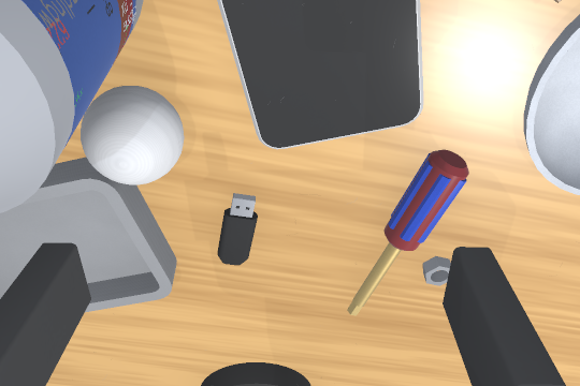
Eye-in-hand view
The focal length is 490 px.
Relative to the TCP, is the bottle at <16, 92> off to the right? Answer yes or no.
no
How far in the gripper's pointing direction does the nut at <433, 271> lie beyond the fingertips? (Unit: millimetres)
Roughly 154 mm ahead of the tips.
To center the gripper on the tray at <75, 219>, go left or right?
Left, as far as I can tell.
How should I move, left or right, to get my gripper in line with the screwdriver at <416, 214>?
The screwdriver at <416, 214>? right.
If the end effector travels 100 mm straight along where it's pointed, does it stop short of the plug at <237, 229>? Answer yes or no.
yes
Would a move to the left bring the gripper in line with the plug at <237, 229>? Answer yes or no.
yes
